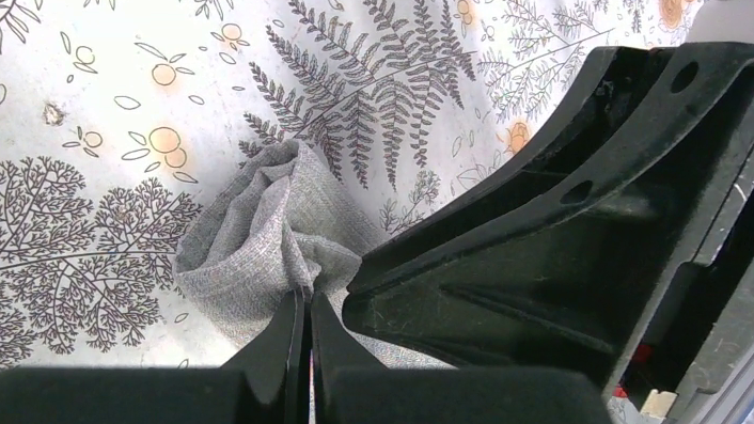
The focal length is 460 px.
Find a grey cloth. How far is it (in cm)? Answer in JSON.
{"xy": [283, 234], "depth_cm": 15.1}
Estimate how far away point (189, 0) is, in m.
0.173
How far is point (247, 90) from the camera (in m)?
0.187
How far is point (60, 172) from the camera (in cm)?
15.3
